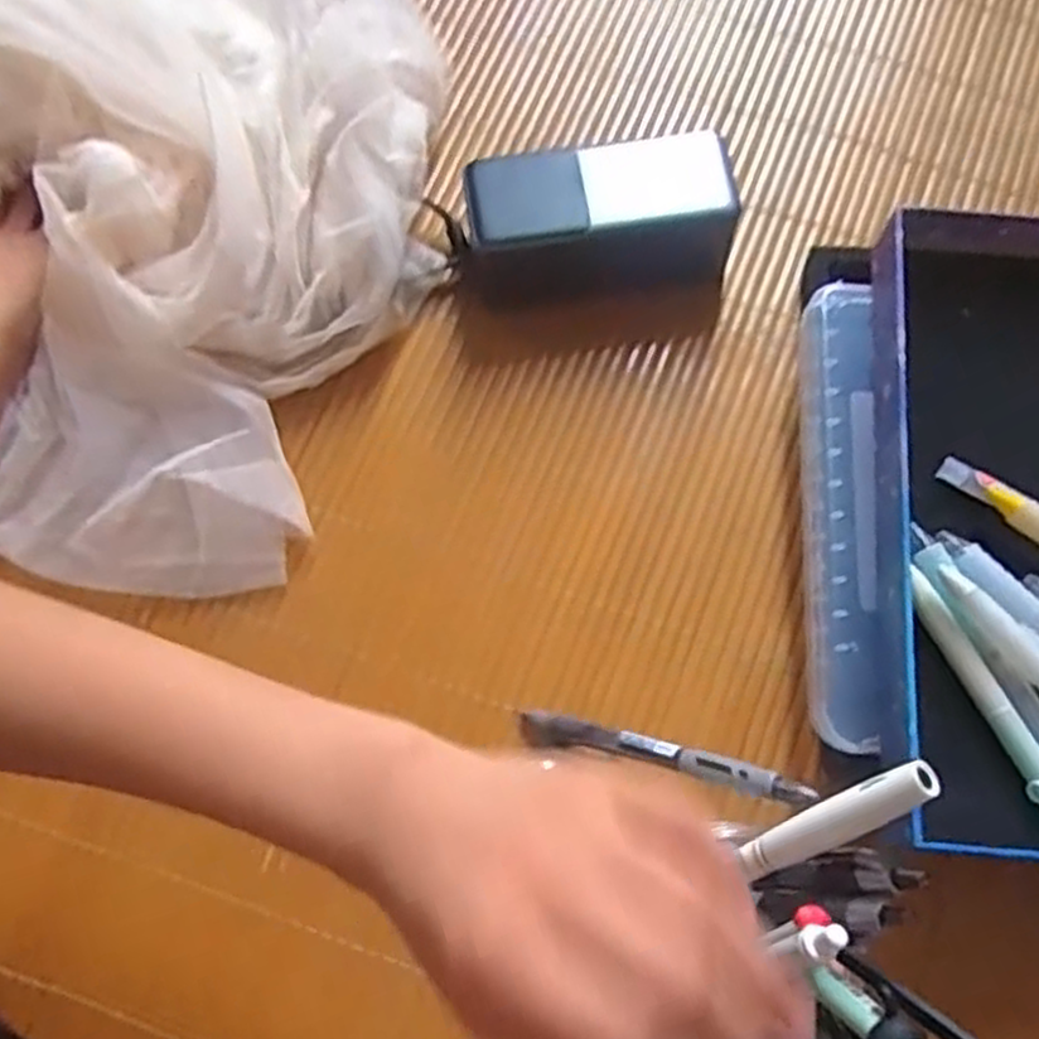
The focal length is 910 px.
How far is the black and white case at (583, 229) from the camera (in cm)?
44.9
